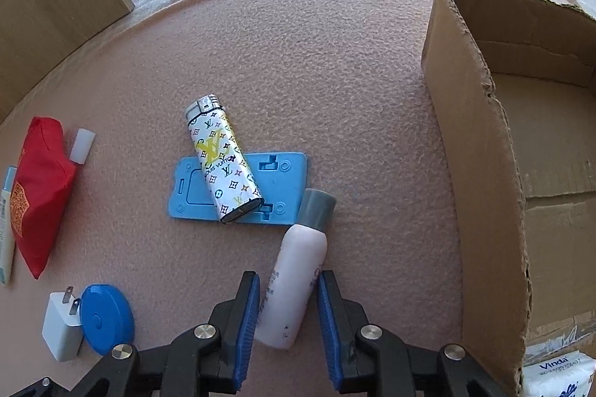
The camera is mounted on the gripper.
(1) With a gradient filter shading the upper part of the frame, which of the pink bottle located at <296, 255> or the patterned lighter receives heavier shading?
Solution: The patterned lighter.
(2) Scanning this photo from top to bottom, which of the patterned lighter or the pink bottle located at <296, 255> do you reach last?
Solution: The pink bottle.
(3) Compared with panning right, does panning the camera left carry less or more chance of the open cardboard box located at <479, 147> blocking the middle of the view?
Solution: Less.
